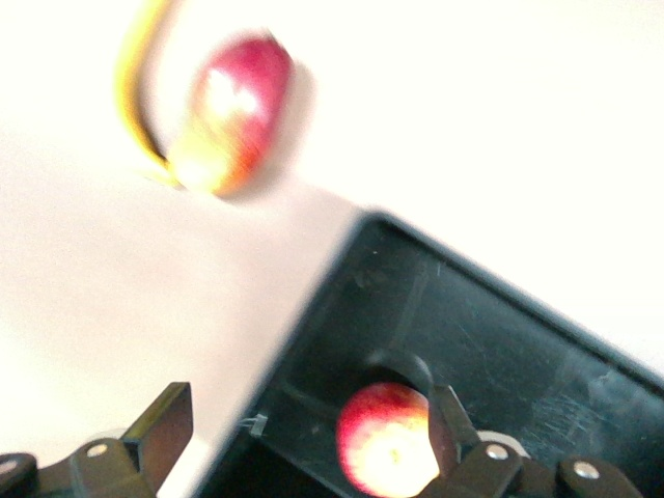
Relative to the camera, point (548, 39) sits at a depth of 275 mm.
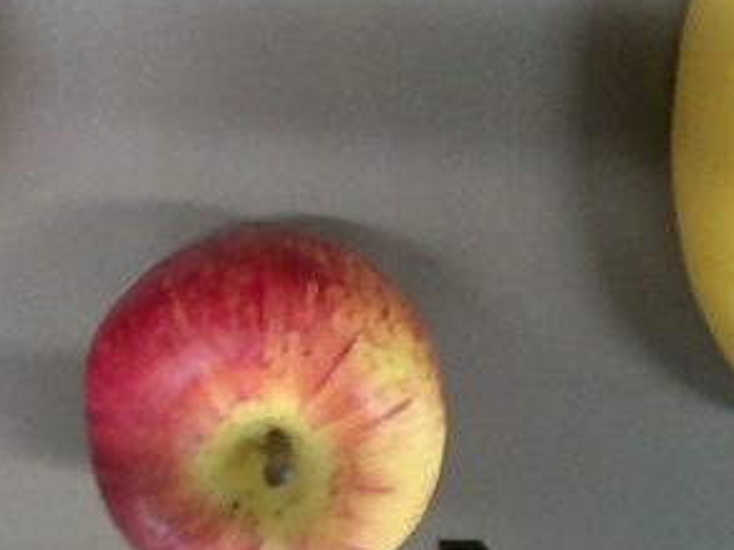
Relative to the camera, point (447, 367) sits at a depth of 248 mm.
